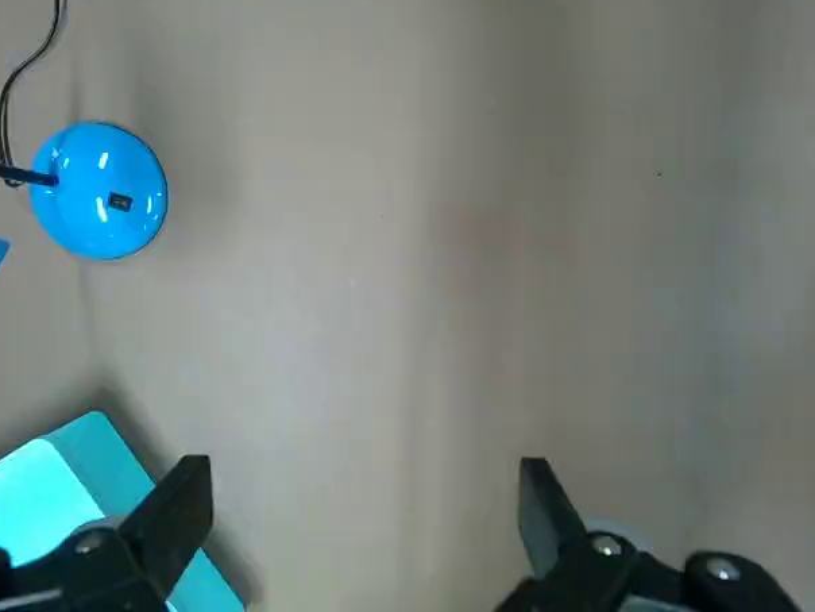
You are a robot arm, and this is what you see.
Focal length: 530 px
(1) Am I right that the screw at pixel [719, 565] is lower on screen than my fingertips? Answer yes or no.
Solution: Yes.
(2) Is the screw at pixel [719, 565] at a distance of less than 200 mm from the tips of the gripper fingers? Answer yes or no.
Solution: Yes.
